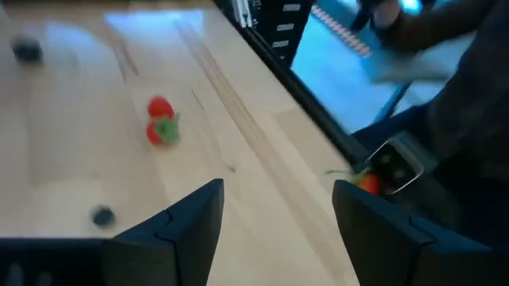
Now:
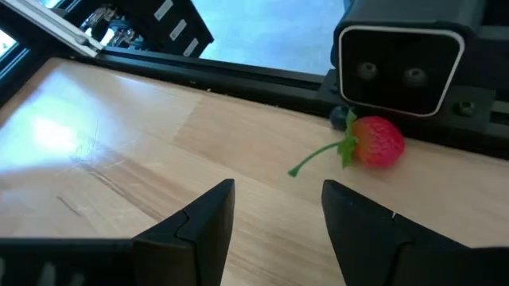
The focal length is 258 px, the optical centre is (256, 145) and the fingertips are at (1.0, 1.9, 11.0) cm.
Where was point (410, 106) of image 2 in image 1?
[389, 184]
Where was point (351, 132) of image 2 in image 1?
[362, 175]
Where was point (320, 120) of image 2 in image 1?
[348, 163]
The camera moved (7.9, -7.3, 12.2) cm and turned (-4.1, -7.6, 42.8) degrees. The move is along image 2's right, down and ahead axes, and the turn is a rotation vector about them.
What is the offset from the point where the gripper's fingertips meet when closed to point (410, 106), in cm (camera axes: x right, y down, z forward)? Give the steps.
In image 1: (389, 184)
Lens distortion: small
With the camera's turn undone = (389, 184) rotated by (4.1, 7.6, -42.8) degrees = (417, 47)
Parallax in y = 47 - 106 = -59 px
Pixels from centre = 47 - 145 = -98 px
Depth = (focal length * move down - pixels from centre * move ahead) / parallax = (258 * (-7.3) - (-98) * 12.2) / (-59) = (-1883.4 - (-1195.6)) / (-59) = -687.8 / (-59) = 11.7 cm
Right of the camera = (x - centre x) * depth / focal length = (410 - 256) * 11.7 / 258 = 7.0 cm
Down from the camera = (y - centre y) * depth / focal length = (106 - 145) * 11.7 / 258 = -1.8 cm
From the fingertips = (right, down, depth) - fingertips = (7.0, -1.8, 11.7) - (1.0, 1.9, 11.0) = (6.0, -3.7, 0.7) cm
Would the fingertips close on that exact spot? no
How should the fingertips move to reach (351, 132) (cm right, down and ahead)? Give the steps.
In image 1: (362, 175)
Lens distortion: small
With the camera's turn undone = (362, 175) rotated by (4.1, 7.6, -42.8) degrees = (387, 61)
Parallax in y = 61 - 132 = -71 px
Pixels from centre = 61 - 145 = -84 px
Depth = (focal length * move down - pixels from centre * move ahead) / parallax = (258 * (-7.3) - (-84) * 12.2) / (-71) = (-1883.4 - (-1024.8)) / (-71) = -858.6 / (-71) = 12.1 cm
Right of the camera = (x - centre x) * depth / focal length = (351 - 256) * 12.1 / 258 = 4.5 cm
Down from the camera = (y - centre y) * depth / focal length = (132 - 145) * 12.1 / 258 = -0.6 cm
From the fingertips = (right, down, depth) - fingertips = (4.5, -0.6, 12.1) - (1.0, 1.9, 11.0) = (3.5, -2.5, 1.1) cm
Would the fingertips close on that exact spot? no
